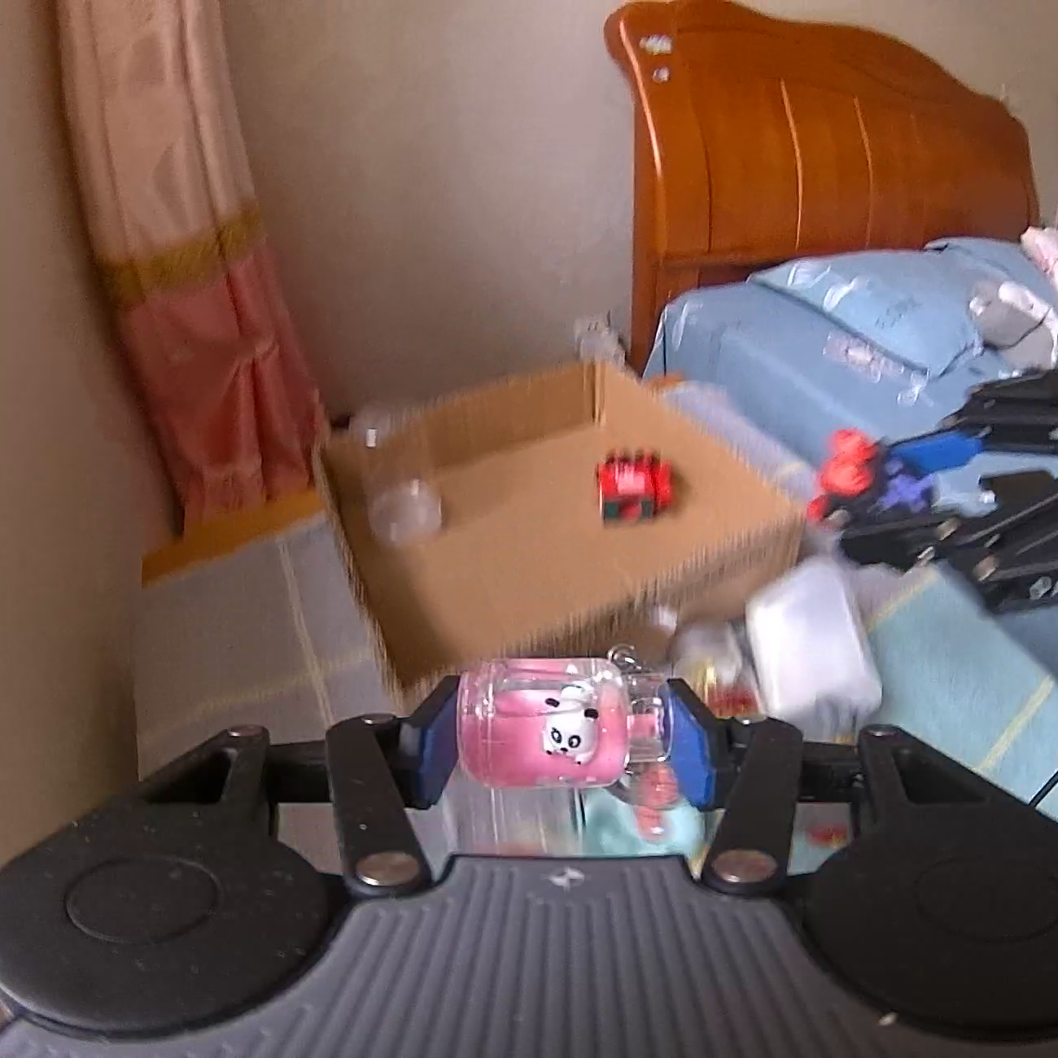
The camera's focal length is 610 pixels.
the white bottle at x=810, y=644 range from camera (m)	0.30
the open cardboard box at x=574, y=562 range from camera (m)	0.39
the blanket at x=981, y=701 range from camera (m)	0.32
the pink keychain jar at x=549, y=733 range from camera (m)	0.12
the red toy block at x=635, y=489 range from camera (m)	0.40
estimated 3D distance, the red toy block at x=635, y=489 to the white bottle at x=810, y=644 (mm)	158
